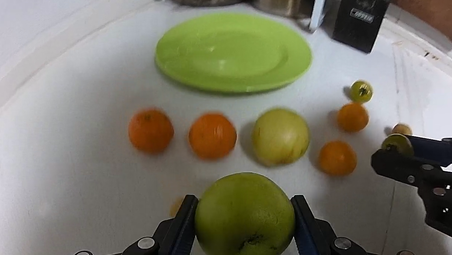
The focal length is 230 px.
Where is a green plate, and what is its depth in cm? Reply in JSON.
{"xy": [234, 53], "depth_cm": 30.7}
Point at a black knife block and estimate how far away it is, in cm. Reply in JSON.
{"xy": [367, 2], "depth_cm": 30.3}
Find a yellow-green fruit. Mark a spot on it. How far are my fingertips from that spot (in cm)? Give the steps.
Where the fingertips would meet: at (243, 201), depth ≈ 13.1 cm
Yellow-green fruit: at (280, 137), depth ≈ 17.3 cm
Ahead = object depth - fingertip depth = 17.3 - 13.1 = 4.2 cm
Right of the fingertips ≈ 2.8 cm
Down from the fingertips ≈ -3.8 cm
Total distance = √(ahead² + right² + down²) = √(4.2² + 2.8² + (-3.8)²) = 6.3 cm
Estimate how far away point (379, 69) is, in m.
0.340
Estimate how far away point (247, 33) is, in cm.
34.8
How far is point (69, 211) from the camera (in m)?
0.156
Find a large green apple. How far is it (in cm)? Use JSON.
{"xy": [245, 220], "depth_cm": 9.4}
